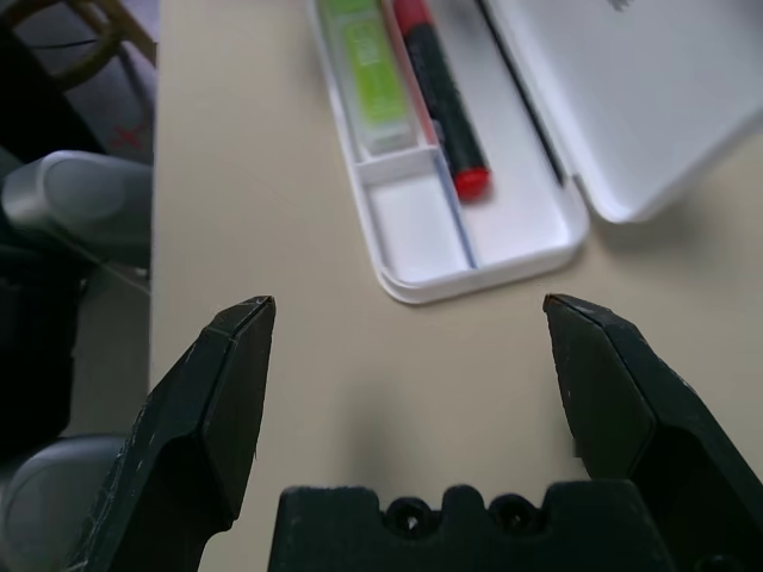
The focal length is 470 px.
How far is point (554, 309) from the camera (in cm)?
11.7
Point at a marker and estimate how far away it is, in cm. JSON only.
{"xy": [467, 163], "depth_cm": 19.6}
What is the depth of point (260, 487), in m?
0.171
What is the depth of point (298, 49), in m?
0.252
